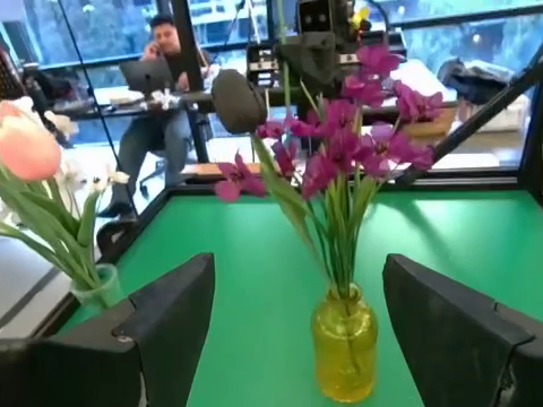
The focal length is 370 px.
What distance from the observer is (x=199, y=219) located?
0.73 meters

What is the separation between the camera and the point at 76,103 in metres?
2.19

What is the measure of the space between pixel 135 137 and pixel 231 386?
2359 mm

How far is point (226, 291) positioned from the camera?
21.22 inches

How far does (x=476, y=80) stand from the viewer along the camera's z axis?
113.29 inches

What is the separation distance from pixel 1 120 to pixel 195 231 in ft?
1.60

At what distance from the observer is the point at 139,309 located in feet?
0.22

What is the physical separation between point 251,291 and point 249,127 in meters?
0.33

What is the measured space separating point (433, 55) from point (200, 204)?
3.04 metres

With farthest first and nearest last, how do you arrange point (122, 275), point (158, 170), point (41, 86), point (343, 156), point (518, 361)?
point (158, 170) > point (41, 86) > point (122, 275) > point (343, 156) > point (518, 361)

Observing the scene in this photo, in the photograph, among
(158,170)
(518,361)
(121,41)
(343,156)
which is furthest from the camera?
(121,41)

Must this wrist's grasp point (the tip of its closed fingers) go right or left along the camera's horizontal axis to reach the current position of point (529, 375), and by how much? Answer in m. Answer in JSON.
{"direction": "right", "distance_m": 0.030}

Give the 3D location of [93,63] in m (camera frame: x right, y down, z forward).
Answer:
(-1.656, -1.296, 3.367)

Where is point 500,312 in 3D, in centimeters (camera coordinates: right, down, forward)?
(4.4, 2.1, 7.0)

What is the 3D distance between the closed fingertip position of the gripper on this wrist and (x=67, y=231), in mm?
252

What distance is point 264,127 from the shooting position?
25.7 cm

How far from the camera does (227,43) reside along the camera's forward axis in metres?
3.02

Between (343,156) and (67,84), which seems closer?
(343,156)

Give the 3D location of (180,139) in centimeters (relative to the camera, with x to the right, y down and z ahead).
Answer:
(-61.0, -42.6, 244.4)

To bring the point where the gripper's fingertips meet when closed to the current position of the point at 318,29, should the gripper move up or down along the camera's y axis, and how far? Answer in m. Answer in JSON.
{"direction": "up", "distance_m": 0.231}

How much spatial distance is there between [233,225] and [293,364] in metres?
0.33

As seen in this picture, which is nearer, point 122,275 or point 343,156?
point 343,156

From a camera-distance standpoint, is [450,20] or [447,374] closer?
[447,374]

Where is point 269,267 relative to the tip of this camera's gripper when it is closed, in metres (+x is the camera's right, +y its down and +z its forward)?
(-0.012, 0.080, 0.466)

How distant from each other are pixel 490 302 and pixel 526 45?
148.61 inches

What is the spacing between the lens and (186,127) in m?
2.42

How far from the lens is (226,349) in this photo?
44.7 centimetres
